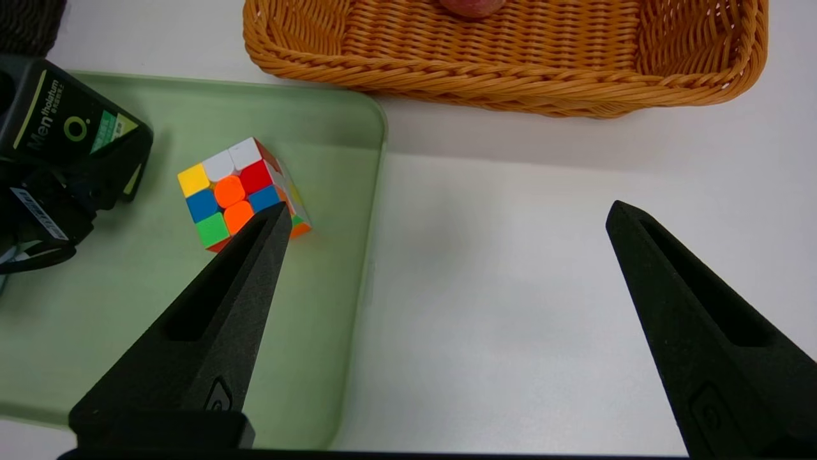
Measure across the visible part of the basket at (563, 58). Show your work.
Physical span ≈ 28.5 cm
Opposite edges: (252, 59), (765, 59)
Span in the image = 765 - 252 = 513 px
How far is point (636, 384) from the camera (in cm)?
26.7
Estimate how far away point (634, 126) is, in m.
0.307
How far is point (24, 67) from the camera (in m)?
0.234
